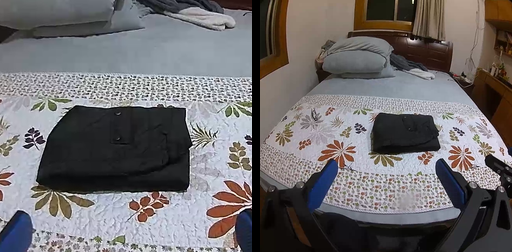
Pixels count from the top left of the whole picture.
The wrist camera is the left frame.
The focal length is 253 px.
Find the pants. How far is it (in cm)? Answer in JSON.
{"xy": [117, 148], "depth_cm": 55.3}
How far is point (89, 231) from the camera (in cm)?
42.7
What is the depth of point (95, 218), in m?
0.446
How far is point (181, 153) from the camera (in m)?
0.543
